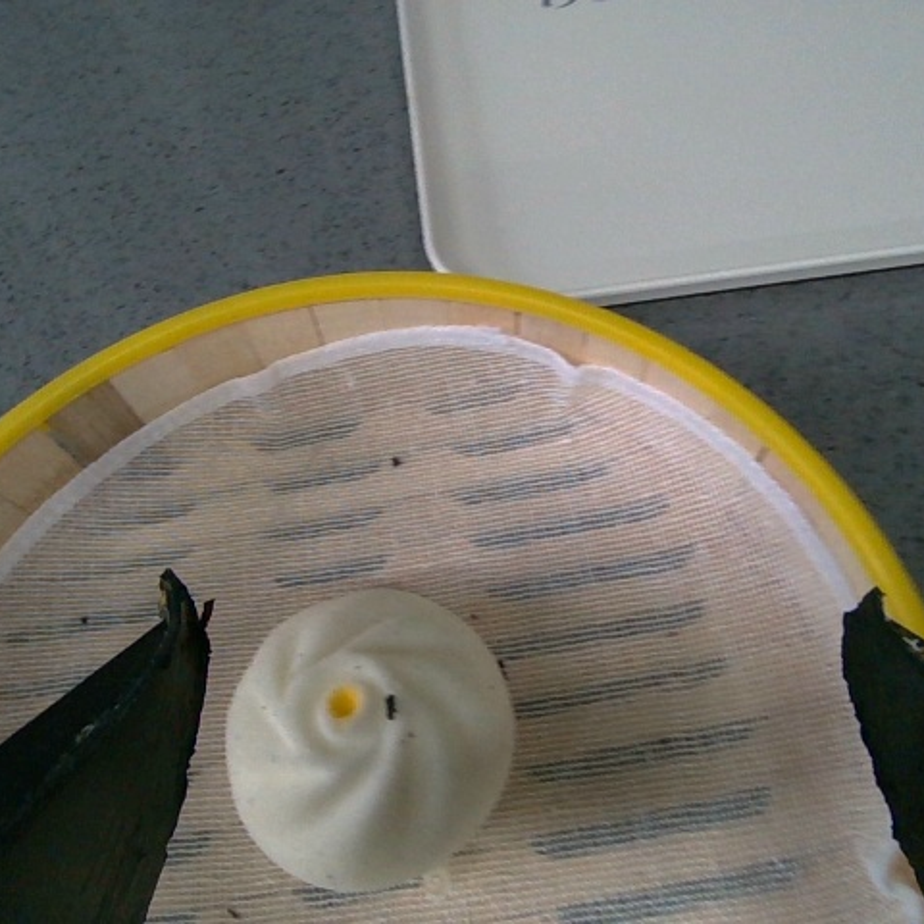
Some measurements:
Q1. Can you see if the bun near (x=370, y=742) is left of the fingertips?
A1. Yes.

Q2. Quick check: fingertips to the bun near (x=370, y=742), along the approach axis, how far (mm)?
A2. 14

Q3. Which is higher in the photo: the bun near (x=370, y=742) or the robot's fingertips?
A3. The robot's fingertips.

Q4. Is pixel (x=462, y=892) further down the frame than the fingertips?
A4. Yes.

